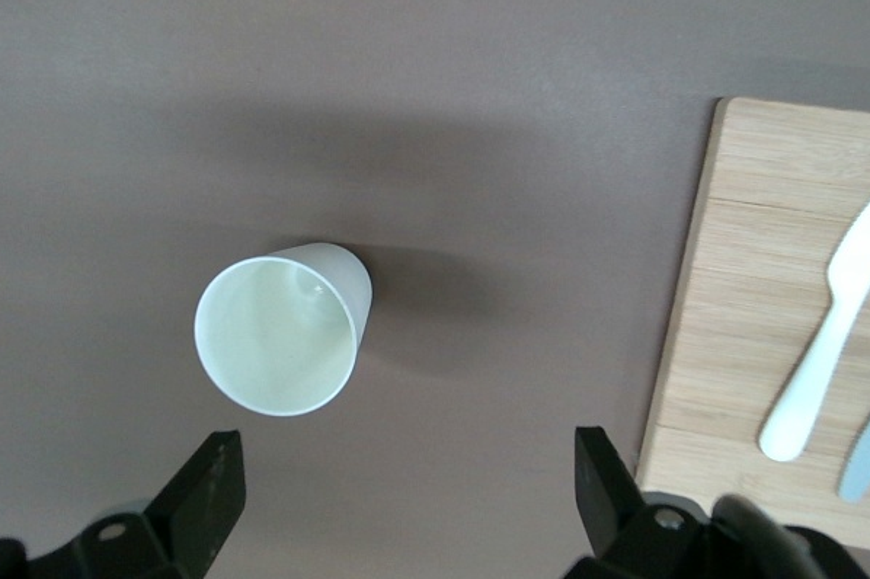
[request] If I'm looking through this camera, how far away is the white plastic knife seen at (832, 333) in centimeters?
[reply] 29.3 centimetres
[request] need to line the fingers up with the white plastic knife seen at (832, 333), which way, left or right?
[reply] Right
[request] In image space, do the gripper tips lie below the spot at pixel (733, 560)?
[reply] No
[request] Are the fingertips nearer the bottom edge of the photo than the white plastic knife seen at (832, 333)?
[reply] Yes
